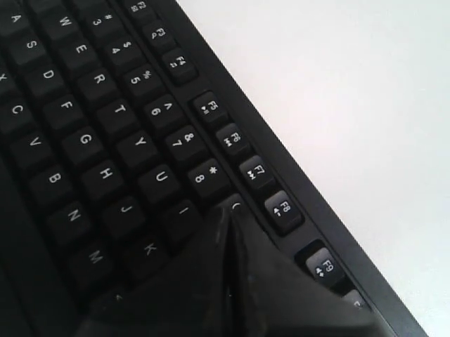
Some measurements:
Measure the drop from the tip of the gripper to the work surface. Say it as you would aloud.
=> Five centimetres.
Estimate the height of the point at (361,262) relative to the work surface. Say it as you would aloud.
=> Two centimetres.
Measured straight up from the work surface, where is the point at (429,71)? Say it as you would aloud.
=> Zero centimetres.
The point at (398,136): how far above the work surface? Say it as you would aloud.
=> Zero centimetres.
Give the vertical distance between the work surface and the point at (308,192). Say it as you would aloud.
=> Two centimetres.
